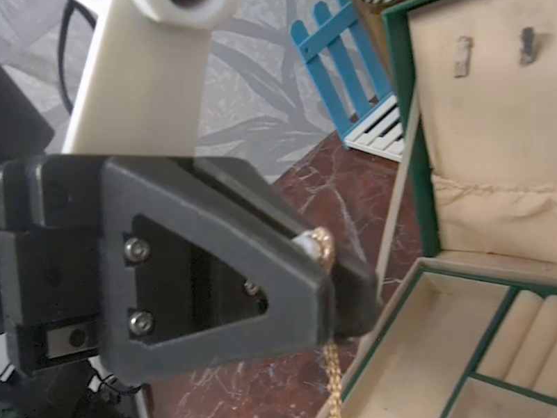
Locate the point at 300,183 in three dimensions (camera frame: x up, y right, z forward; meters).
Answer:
(0.029, 0.028, 0.668)

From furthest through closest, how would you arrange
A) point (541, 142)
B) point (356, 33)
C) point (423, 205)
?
point (356, 33), point (423, 205), point (541, 142)

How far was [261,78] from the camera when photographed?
746 mm

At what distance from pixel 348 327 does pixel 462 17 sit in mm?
253

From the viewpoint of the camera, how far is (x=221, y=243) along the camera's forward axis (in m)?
0.118

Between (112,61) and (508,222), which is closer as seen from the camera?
(112,61)

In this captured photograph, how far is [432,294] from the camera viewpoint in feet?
1.131

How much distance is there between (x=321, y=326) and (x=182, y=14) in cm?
10.2

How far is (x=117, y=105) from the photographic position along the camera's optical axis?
0.157m

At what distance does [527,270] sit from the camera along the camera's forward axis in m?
0.313

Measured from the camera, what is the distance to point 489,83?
0.311 meters

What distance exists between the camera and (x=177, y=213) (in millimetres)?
125

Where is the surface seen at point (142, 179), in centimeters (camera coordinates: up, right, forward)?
(0.7, -3.8, 13.1)

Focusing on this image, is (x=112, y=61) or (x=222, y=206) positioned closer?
(x=222, y=206)

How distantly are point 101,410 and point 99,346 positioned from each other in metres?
0.344

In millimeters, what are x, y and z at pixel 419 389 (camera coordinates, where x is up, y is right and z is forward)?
(-108, 89, 294)

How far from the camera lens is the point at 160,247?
0.142 meters

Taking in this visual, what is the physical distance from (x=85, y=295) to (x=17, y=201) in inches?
1.36

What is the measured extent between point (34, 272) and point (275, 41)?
65.3 centimetres

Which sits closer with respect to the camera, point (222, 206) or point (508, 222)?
point (222, 206)

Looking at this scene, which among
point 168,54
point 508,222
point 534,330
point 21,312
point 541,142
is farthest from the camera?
point 508,222

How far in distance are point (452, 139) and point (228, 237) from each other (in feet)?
0.861

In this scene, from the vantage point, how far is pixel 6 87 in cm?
20.0
